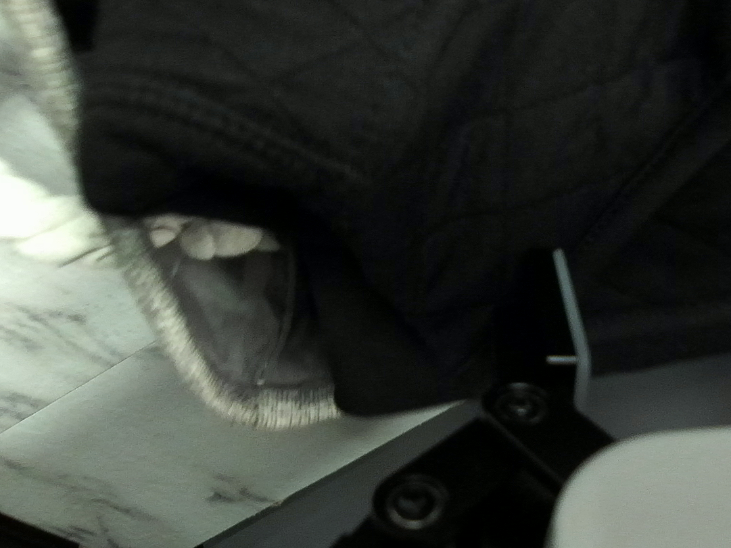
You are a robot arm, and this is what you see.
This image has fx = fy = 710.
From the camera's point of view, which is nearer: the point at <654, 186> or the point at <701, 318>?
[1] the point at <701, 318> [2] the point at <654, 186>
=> 2
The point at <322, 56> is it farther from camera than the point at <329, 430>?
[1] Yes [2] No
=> 2
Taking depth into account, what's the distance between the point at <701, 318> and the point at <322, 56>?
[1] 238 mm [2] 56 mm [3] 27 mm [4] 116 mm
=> 4
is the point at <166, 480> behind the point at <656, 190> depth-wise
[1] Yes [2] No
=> 1
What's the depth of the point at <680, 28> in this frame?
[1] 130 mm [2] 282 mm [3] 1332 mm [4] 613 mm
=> 1
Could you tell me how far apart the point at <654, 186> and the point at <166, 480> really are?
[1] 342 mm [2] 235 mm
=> 1
